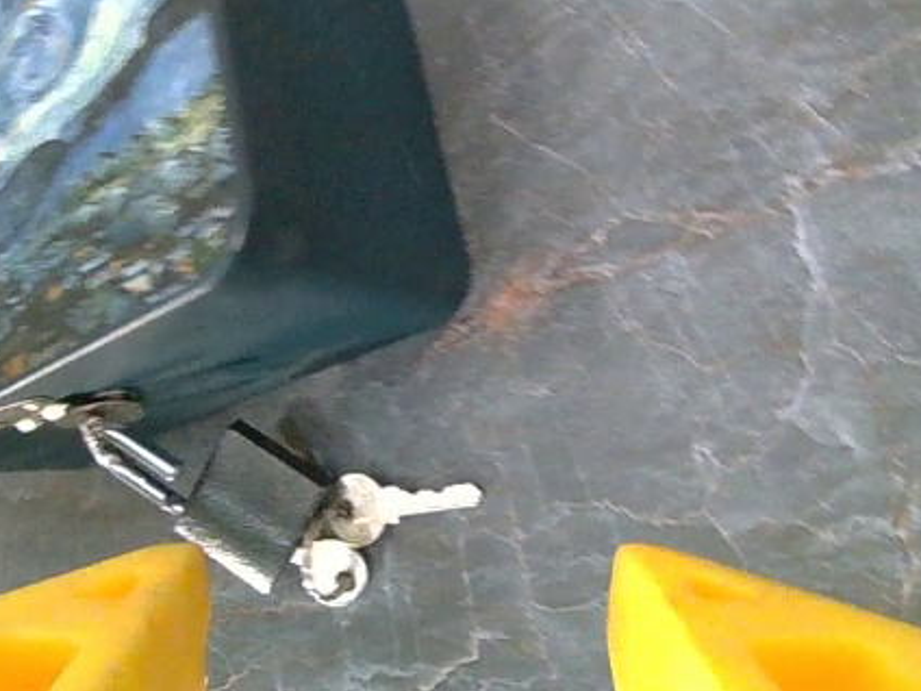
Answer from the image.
Is a leftward move in the image the correct choice for getting from the key seen at <411, 503> to the padlock seen at <237, 503>? Format: JSON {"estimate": "yes"}
For a person standing where the camera is and facing the same way, which hand, left or right, is nearer to the blue tin seen at <29, 187>? Format: JSON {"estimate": "left"}
A tray lid slides in from the camera's right side. Which is hidden last: the padlock seen at <237, 503> or the key seen at <411, 503>? Format: JSON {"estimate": "the padlock"}
Before grasping, the arm should get the blue tin seen at <29, 187> into the image centre. Should the camera yaw left or right? Format: JSON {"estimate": "left"}
